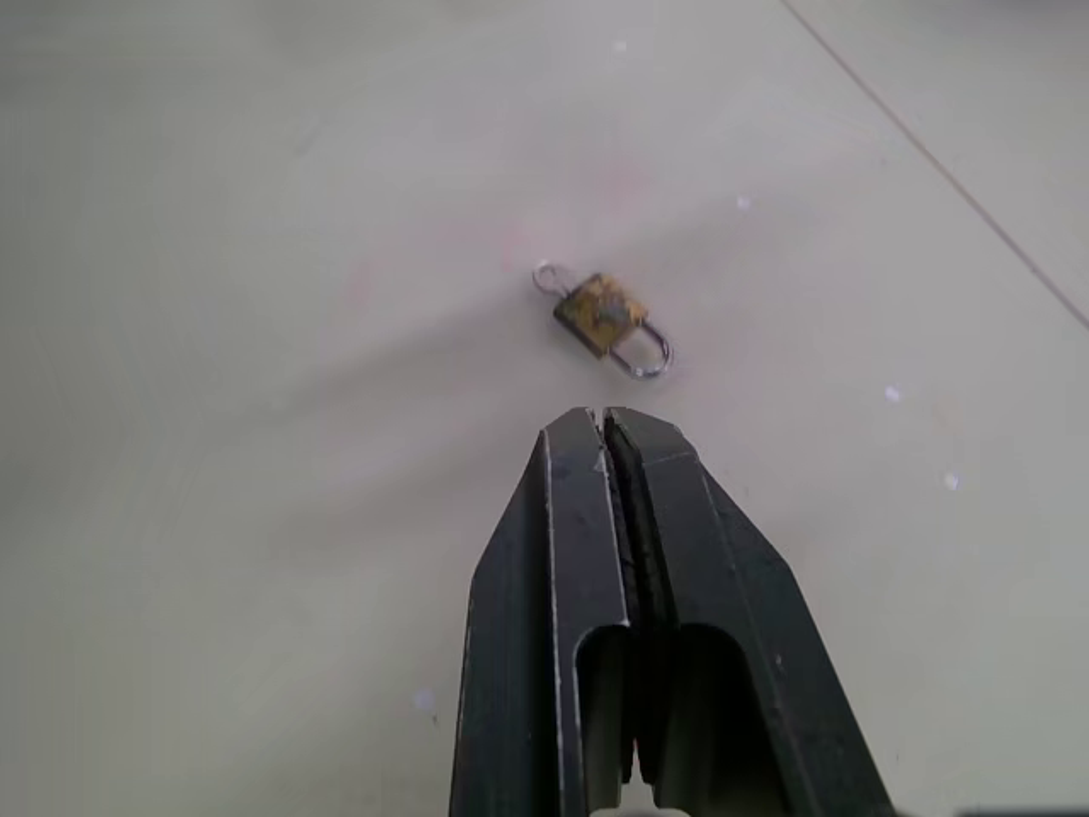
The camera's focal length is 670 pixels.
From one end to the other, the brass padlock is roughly 56 millimetres.
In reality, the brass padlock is 23 millimetres wide.
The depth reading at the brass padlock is 220 millimetres.
